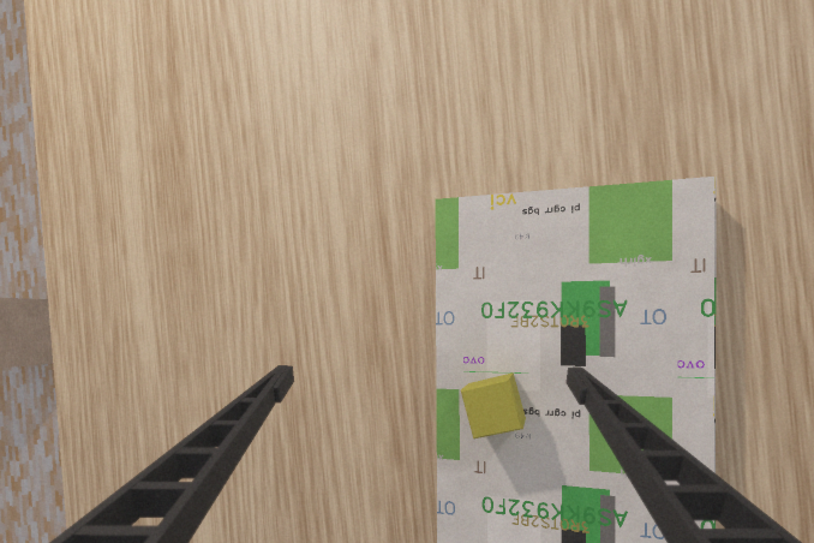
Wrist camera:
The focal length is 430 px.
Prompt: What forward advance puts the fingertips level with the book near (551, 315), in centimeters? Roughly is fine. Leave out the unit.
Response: 9

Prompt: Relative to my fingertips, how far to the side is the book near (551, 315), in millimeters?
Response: right: 74

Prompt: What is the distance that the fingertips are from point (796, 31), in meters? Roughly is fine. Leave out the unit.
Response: 0.29

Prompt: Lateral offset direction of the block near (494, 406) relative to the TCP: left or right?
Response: right

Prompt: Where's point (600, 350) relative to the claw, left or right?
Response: right

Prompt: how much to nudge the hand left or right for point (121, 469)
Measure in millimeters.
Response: left: 276

